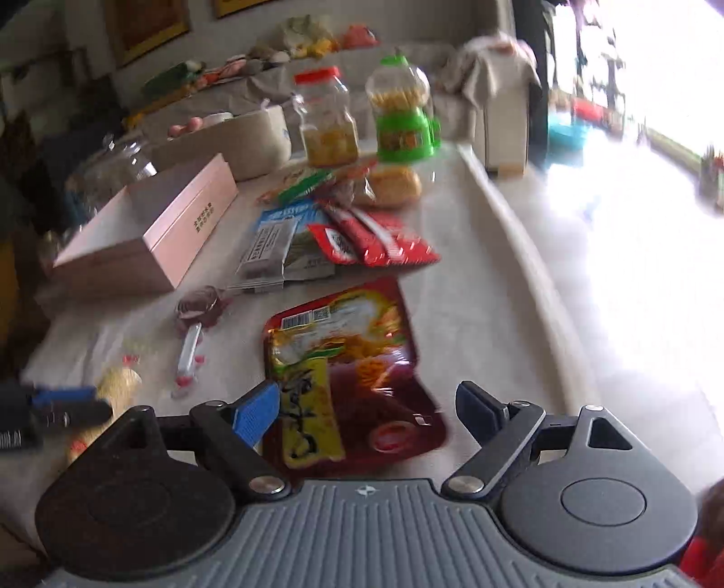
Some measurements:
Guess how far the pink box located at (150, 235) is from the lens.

267 mm

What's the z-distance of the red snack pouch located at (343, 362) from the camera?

185 mm

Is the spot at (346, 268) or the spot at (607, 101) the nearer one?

The spot at (346, 268)

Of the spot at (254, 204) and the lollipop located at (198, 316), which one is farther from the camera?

The spot at (254, 204)

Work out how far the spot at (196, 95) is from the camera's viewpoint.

1724 mm

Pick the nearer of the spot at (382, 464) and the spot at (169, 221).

The spot at (382, 464)

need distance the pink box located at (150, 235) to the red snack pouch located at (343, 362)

231 mm

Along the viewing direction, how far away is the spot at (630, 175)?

1548 mm

